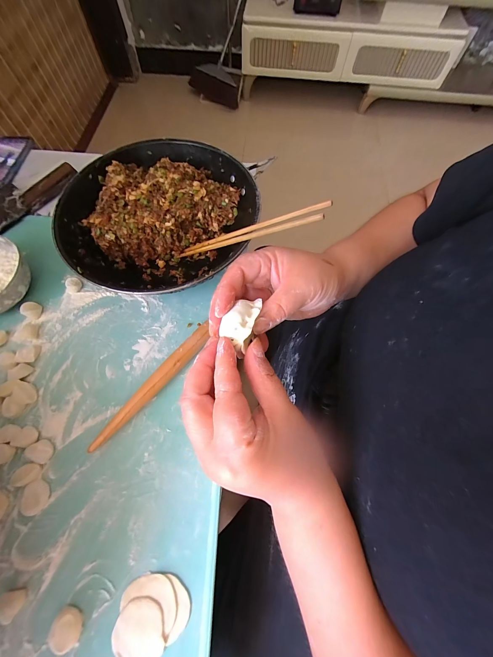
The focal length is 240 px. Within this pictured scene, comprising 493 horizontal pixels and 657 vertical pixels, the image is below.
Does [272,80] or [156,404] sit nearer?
[156,404]

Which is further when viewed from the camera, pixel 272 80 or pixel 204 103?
pixel 204 103

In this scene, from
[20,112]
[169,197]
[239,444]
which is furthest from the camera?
[20,112]

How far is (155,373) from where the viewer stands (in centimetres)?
35.1

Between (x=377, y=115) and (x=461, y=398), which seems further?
(x=377, y=115)

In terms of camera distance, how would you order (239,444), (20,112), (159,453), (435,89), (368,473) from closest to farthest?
(239,444) → (368,473) → (159,453) → (20,112) → (435,89)

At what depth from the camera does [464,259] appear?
0.528ft

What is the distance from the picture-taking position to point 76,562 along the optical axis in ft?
0.955

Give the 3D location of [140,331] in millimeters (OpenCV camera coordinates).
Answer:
(-174, 5, 401)

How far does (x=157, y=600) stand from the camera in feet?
0.912

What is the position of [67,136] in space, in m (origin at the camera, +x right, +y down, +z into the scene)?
(-0.987, -1.059, 1.349)

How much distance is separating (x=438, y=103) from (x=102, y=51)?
2.139 m

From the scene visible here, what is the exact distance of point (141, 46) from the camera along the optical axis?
1.667m

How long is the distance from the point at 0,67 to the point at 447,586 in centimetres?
184.2

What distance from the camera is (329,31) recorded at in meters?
1.285

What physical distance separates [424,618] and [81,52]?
241.4 cm

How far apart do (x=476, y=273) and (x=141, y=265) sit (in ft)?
1.465

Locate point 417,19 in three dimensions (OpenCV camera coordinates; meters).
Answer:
(0.846, -1.535, 1.214)

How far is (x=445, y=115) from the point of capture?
1527mm

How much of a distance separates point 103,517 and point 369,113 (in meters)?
2.274

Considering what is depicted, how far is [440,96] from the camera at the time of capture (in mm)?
1503

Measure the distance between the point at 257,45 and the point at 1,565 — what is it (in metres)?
2.159

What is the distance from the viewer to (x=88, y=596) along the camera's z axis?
0.281m
